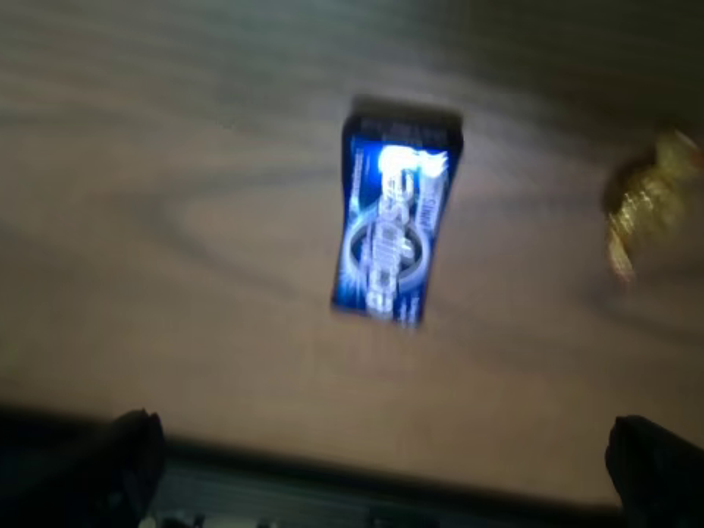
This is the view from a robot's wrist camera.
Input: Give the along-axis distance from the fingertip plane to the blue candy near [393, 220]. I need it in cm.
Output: 8.2 cm
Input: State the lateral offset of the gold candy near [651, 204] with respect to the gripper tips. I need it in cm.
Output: right 9.1 cm
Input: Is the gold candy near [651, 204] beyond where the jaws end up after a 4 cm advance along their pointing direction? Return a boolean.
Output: true
